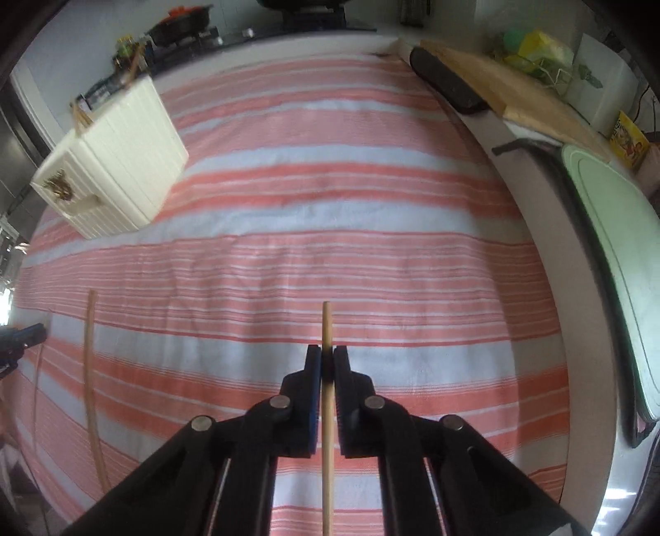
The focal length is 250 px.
Say whether pixel x=196, y=426 is located less than 0.14m from the camera that shot this. Answer in JSON. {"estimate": true}
Which sits in front relative to the camera, pixel x=173, y=415 or pixel x=280, y=148? Answer in JSON. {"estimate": "pixel x=173, y=415"}
distance from camera to pixel x=283, y=193? (in meters) Answer in JSON. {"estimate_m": 0.196}
Quick one: depth of pixel x=373, y=246? (in meters) Answer in JSON. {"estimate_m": 0.170}
i need the depth for pixel x=179, y=323
(in meters) Answer in JSON. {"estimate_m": 0.158}
